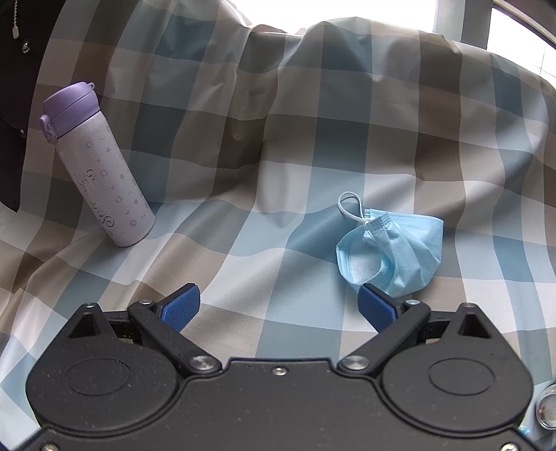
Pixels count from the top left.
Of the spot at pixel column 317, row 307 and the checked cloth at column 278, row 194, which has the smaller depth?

spot at pixel column 317, row 307

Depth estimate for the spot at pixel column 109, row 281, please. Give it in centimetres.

22.3

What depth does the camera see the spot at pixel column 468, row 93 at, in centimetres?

23.2

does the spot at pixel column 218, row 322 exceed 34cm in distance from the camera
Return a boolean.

false

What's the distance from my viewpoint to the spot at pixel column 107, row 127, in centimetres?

20.2

